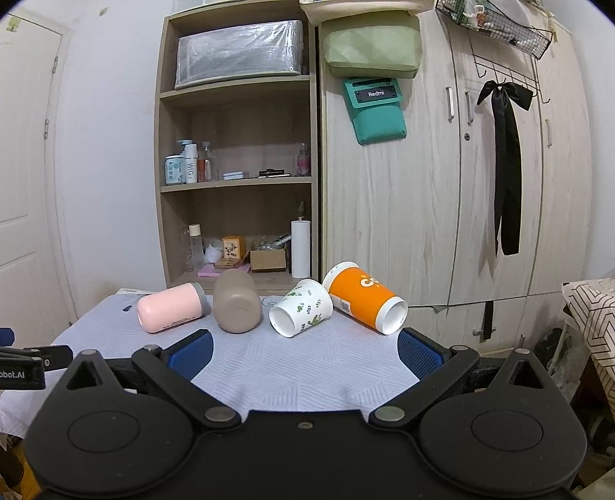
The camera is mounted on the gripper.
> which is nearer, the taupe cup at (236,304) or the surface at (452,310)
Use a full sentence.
Comparing how far the taupe cup at (236,304) and the surface at (452,310) are from the camera, the nearer is the taupe cup at (236,304).
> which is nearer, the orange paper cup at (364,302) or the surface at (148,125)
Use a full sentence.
Comparing how far the orange paper cup at (364,302) and the surface at (148,125) are from the camera, the nearer is the orange paper cup at (364,302).
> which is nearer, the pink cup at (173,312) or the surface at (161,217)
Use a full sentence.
Comparing how far the pink cup at (173,312) and the surface at (161,217) are from the camera, the nearer is the pink cup at (173,312).
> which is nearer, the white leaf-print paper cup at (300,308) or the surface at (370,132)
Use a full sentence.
Comparing how far the white leaf-print paper cup at (300,308) and the surface at (370,132) are from the camera, the nearer is the white leaf-print paper cup at (300,308).
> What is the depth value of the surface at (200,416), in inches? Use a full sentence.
The camera sees the surface at (200,416) at a depth of 2.2 inches.
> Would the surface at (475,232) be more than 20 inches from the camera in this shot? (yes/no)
yes
